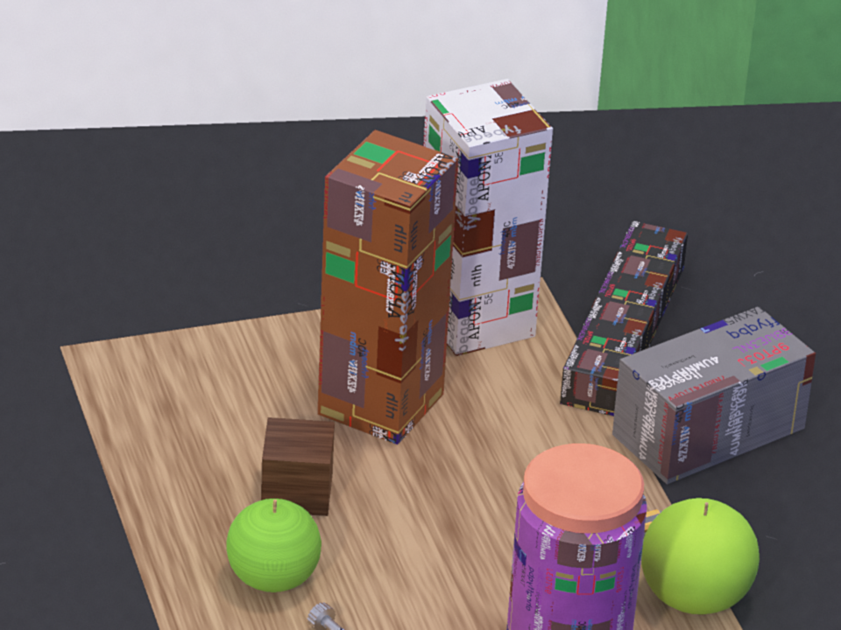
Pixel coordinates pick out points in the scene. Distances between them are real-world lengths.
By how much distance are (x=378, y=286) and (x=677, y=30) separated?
1.398m

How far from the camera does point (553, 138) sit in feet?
8.850

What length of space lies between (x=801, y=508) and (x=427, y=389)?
11.50 inches

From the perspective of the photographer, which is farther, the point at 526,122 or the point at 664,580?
the point at 526,122

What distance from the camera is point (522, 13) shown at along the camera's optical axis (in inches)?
170.77

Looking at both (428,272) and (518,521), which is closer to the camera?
(518,521)

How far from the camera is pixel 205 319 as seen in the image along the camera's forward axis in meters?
2.466

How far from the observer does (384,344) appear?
7.554ft

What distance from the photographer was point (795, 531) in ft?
7.515

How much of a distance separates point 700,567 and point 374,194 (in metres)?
0.349

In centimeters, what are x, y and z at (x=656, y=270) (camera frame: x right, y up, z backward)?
(18.6, 3.5, -248.4)

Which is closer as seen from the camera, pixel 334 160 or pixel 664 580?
pixel 664 580

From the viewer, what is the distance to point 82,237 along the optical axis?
254.8 centimetres

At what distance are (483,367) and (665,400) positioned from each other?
19.2 cm

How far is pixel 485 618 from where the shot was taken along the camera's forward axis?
2.199 m

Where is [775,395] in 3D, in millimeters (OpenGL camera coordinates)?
(264, -60, -2344)

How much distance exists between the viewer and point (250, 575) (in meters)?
2.182
